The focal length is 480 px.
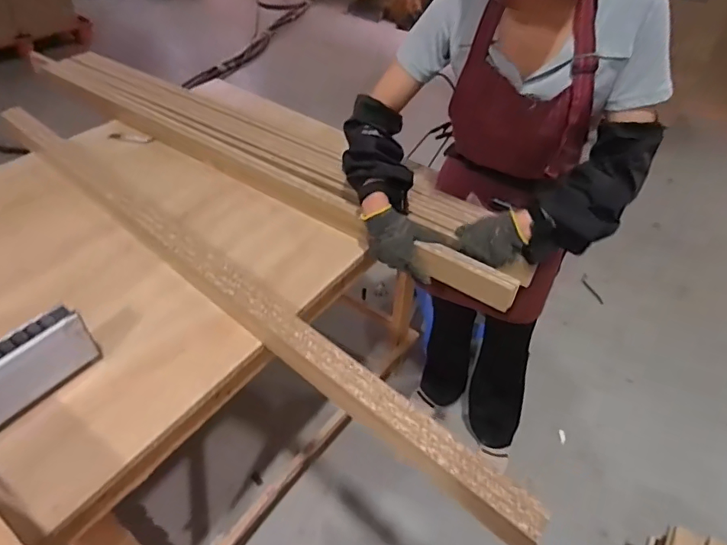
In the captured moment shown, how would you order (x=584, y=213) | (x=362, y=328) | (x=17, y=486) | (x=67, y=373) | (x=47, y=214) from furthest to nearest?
(x=362, y=328)
(x=47, y=214)
(x=584, y=213)
(x=67, y=373)
(x=17, y=486)

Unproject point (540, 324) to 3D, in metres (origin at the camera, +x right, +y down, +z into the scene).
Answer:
(0.707, 0.209, 1.935)

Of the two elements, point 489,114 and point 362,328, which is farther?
point 362,328

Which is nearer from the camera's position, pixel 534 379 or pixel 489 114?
pixel 489 114

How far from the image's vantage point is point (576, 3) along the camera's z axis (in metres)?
0.714

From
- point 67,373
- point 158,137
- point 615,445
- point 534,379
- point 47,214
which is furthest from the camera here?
point 534,379

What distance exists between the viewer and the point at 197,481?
4.398 feet

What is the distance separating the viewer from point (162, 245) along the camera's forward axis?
874 millimetres

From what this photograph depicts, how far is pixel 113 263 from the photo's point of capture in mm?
891

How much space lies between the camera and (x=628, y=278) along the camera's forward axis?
1890 mm

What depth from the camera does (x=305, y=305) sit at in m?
0.842

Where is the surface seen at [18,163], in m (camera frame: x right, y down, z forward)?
(-0.758, -0.239, 1.064)

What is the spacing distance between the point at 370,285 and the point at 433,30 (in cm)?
117.9

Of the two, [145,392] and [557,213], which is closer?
[145,392]

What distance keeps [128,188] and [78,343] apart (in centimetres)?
44.8

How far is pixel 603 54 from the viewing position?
0.733 metres

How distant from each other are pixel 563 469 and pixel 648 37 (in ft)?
3.937

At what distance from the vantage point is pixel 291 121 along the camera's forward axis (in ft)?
4.100

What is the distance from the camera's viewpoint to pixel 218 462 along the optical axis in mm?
1364

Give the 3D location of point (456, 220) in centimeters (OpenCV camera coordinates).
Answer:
(18.3, -10.2, 95.3)

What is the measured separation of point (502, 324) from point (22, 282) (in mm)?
1071

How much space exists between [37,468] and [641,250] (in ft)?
6.746

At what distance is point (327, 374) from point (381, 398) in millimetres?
83
